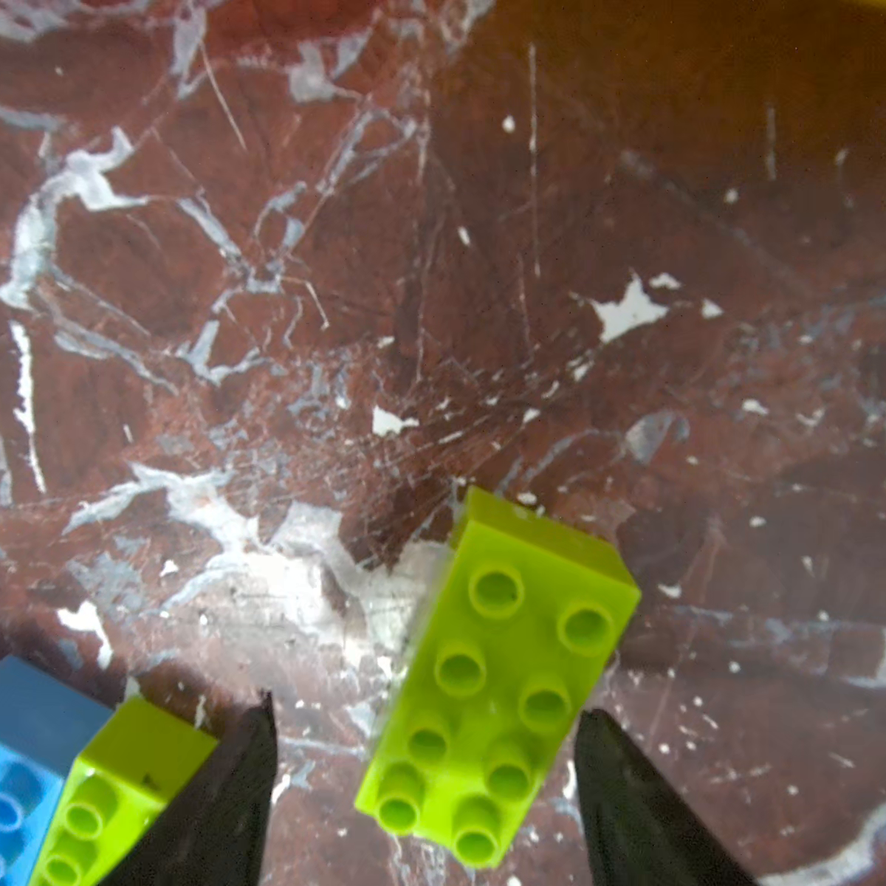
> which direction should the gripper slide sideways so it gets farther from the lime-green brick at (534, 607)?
left
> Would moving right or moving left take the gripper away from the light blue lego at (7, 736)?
right
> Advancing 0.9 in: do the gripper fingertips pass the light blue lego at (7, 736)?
yes
